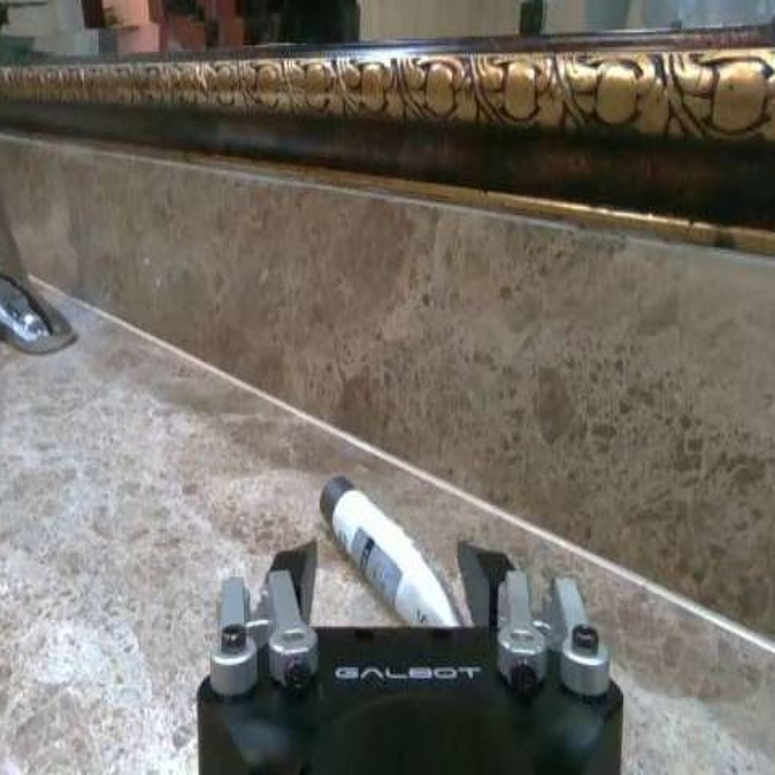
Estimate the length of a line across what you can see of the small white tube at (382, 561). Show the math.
Actual size ≈ 2.8 cm
Edges: (365, 576), (410, 539)
Apparent size = √((410 - 365)² + (576 - 539)²) = 58 px
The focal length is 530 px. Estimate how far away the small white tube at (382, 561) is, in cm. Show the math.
Distance from the camera = focal length × actual size / apparent size = 530 × 2.8 / 58 = 25.6 cm
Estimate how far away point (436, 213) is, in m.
0.279
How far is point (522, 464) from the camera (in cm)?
28.2
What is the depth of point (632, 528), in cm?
25.4
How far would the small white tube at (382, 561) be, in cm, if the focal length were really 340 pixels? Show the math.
Distance from the camera = focal length × actual size / apparent size = 340 × 2.8 / 58 = 16.4 cm
